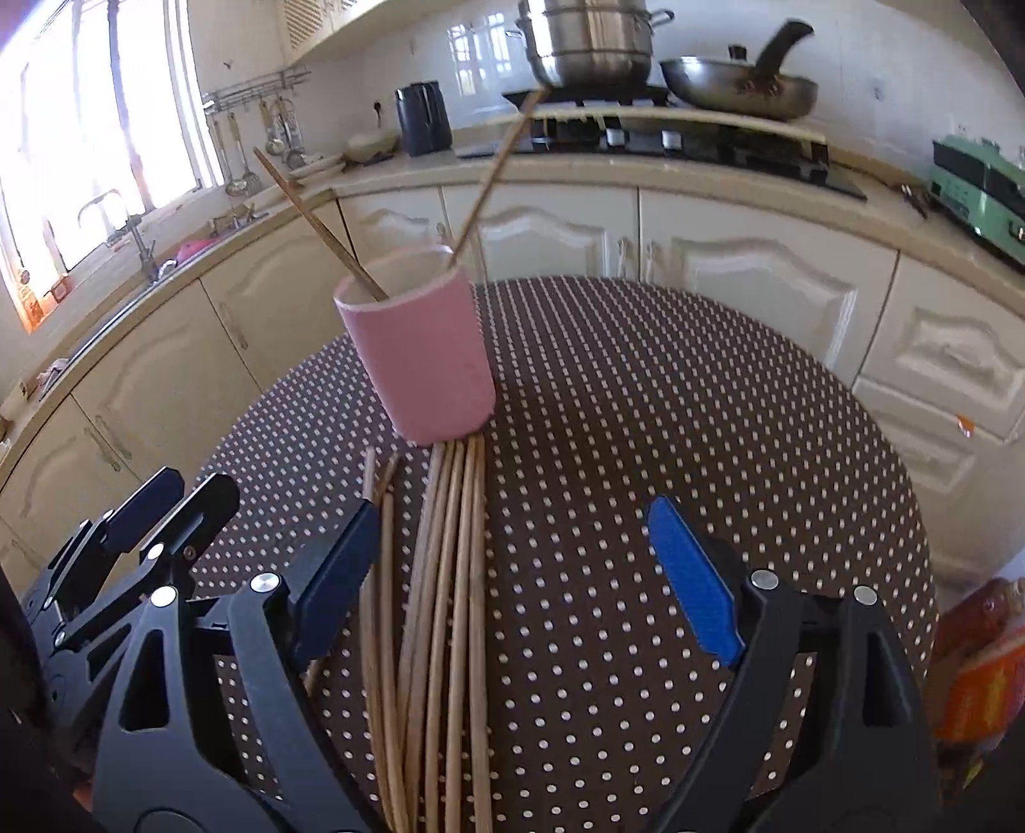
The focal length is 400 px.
1. If the dark jug were put where the pink cup is and the pink cup where the dark jug is, would the pink cup be moving away from the camera?
yes
2. If a printer prints this photo starting from its top edge, which of the pink cup or the dark jug gets printed first?
the dark jug
3. If objects in the photo were listed from top to bottom, which of the dark jug or the pink cup would come later?
the pink cup
